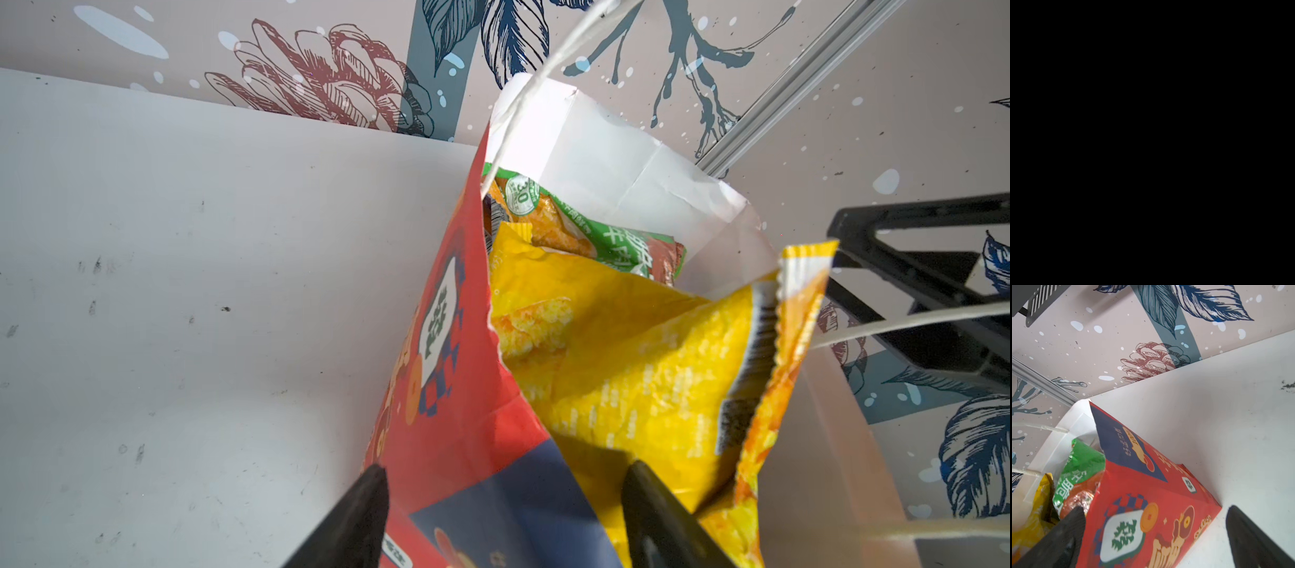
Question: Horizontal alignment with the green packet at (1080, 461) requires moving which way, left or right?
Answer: left

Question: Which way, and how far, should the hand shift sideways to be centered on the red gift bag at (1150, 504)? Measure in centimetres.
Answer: left 0.3

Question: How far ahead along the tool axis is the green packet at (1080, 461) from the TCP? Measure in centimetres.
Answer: 9.6

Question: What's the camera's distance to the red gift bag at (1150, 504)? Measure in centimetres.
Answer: 16.4

